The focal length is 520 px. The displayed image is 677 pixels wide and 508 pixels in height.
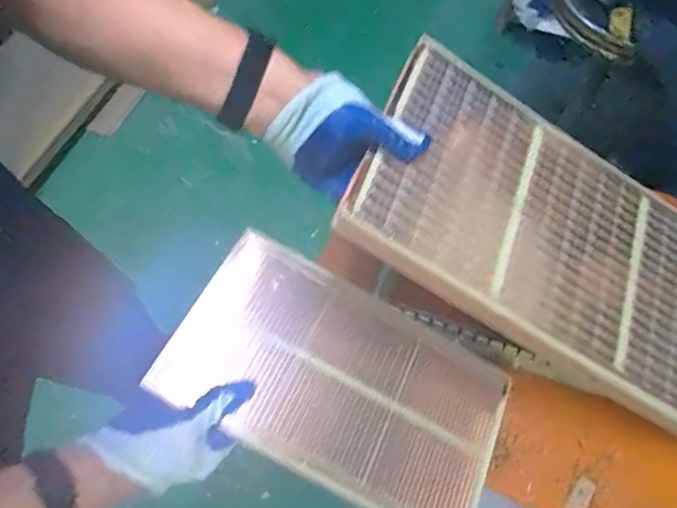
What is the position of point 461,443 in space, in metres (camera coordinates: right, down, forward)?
(0.130, 0.199, 0.544)

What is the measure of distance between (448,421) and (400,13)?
5.953ft

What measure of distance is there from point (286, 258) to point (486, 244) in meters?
0.22

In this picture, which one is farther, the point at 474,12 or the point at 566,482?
the point at 474,12

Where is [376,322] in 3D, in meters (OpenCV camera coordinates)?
(0.043, 0.076, 0.583)

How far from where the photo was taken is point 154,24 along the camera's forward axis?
399 mm

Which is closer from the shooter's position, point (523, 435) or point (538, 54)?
point (523, 435)

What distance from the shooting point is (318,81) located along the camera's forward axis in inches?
17.41

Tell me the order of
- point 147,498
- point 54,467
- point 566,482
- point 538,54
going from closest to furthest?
point 54,467, point 566,482, point 147,498, point 538,54

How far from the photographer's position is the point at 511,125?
1.884ft

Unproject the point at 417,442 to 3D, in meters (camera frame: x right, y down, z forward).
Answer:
(0.083, 0.197, 0.540)

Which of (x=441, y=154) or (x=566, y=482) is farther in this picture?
(x=566, y=482)

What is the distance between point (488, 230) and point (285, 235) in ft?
0.73

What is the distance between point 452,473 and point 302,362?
7.58 inches

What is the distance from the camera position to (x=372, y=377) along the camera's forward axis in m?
0.55

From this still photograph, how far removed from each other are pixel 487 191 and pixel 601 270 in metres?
0.15

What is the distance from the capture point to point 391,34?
2062mm

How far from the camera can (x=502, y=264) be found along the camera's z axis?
1.659 feet

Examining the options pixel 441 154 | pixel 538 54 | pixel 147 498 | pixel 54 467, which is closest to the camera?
pixel 54 467

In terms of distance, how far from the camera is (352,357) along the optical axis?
1.837ft

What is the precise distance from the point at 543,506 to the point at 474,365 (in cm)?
17.2

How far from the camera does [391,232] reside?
1.524ft

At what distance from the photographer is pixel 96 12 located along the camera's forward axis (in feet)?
1.27
